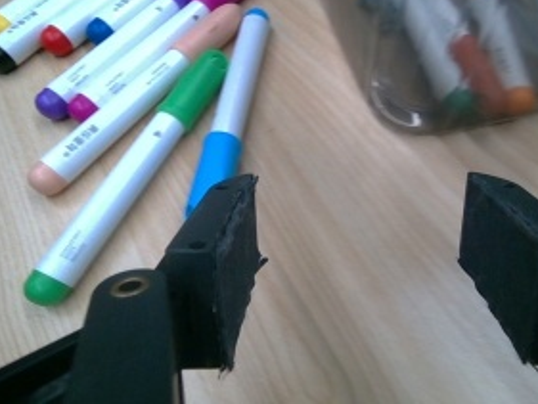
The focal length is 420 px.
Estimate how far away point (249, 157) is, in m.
0.20
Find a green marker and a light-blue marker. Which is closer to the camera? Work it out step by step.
Green marker: at (62, 267), depth ≈ 15.2 cm
Light-blue marker: at (217, 169), depth ≈ 17.4 cm
Compare the depths: 15.2 < 17.4
Closer: green marker
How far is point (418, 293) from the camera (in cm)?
16.7
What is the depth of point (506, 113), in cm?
20.3
